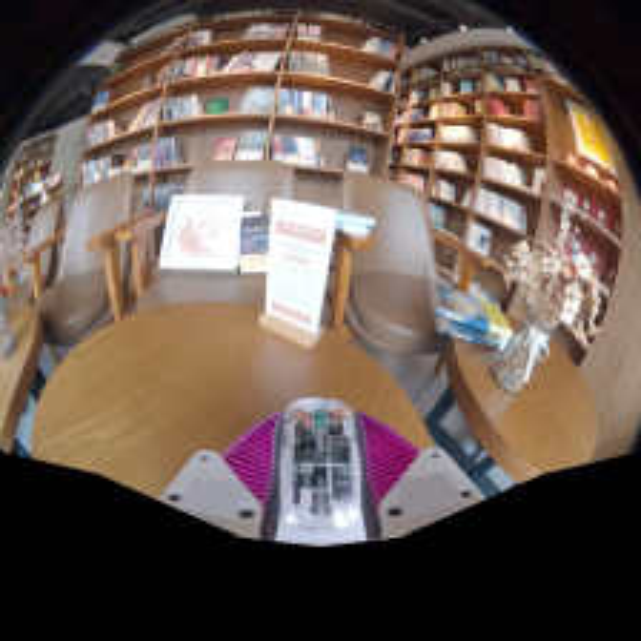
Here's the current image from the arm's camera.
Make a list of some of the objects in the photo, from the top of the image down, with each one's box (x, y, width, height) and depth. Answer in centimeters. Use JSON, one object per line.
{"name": "book", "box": [235, 132, 31, 28], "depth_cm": 139.2}
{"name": "book", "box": [215, 137, 20, 23], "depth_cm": 152.4}
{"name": "book", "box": [346, 146, 23, 29], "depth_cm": 165.0}
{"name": "brown leather chair", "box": [117, 160, 178, 152], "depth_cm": 85.7}
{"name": "brown leather chair", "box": [343, 172, 103, 183], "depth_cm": 92.0}
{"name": "white framed picture", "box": [160, 195, 83, 77], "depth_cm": 80.2}
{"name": "white menu sign", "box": [266, 197, 72, 135], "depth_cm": 34.0}
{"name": "book", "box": [240, 217, 29, 55], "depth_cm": 84.3}
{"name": "book", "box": [466, 223, 26, 35], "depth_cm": 199.6}
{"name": "small round wooden table", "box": [31, 303, 401, 195], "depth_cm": 24.7}
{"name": "glass vase", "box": [489, 306, 69, 86], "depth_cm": 35.6}

